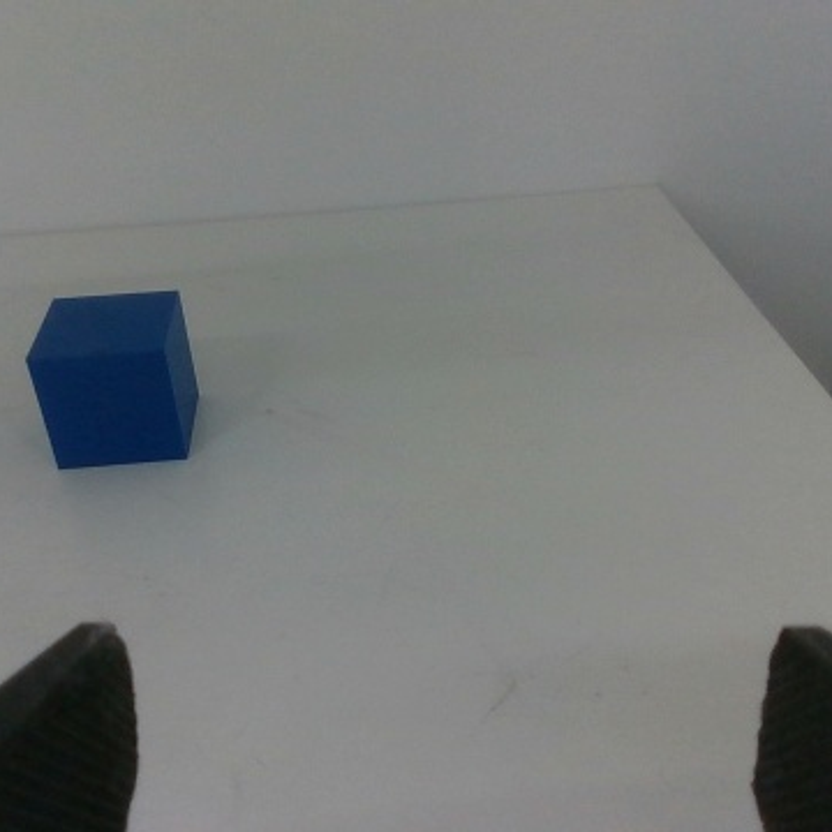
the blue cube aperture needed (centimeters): 6.4
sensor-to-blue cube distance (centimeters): 39.3
